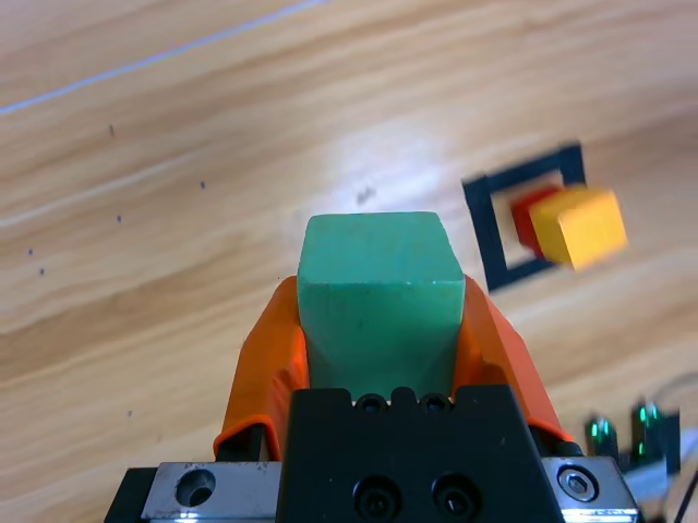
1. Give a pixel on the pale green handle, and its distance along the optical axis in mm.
I don't see a pale green handle.
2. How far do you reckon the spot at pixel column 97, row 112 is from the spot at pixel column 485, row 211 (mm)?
~298 mm
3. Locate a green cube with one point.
column 377, row 287
